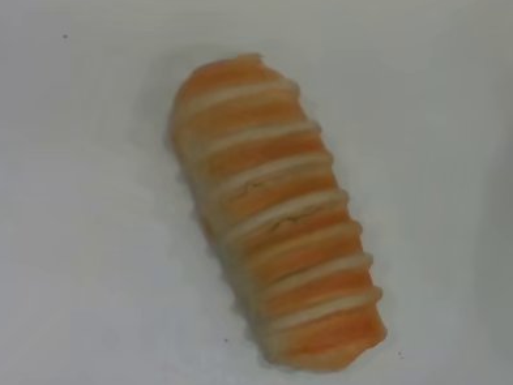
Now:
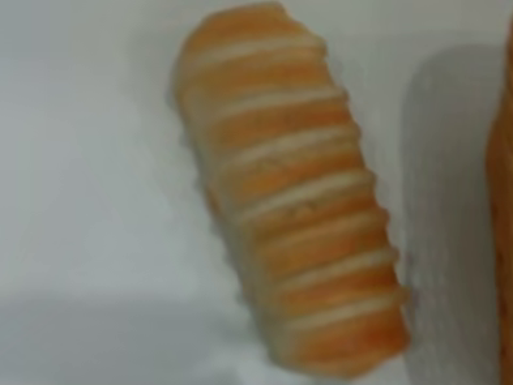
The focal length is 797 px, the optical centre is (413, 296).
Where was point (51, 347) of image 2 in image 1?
[72, 360]
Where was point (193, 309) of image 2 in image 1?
[194, 322]
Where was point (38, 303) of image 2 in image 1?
[59, 322]
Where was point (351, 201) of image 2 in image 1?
[325, 215]
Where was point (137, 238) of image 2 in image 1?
[143, 262]
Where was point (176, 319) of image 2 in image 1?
[180, 330]
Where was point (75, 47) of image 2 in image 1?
[83, 103]
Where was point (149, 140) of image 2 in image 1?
[150, 178]
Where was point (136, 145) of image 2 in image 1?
[139, 183]
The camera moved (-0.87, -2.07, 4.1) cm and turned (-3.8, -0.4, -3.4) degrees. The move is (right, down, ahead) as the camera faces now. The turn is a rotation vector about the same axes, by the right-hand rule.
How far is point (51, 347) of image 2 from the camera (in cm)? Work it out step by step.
Same point in image 1: (72, 360)
Lens distortion: small
Without the rotation = (72, 360) rotated by (3.8, 0.4, 3.4) degrees = (78, 287)
Shift in y = 287 − 347 = -60 px
Pixels from centre = 287 − 296 = -9 px
Depth = (focal length × move down − pixels from centre × move ahead) / shift = (797 × (-2.07) − (-9) × 4.1) / (-60) = (-1649.79 − (-36.9)) / (-60) = -1612.89 / (-60) = 26.9 cm
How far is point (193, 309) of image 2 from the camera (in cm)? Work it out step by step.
Same point in image 1: (194, 322)
Lens distortion: small
Without the rotation = (194, 322) rotated by (3.8, 0.4, 3.4) degrees = (200, 256)
Shift in y = 256 − 309 = -53 px
Pixels from centre = 256 − 296 = -40 px
Depth = (focal length × move down − pixels from centre × move ahead) / shift = (797 × (-2.07) − (-40) × 4.1) / (-53) = (-1649.79 − (-164)) / (-53) = -1485.79 / (-53) = 28.0 cm
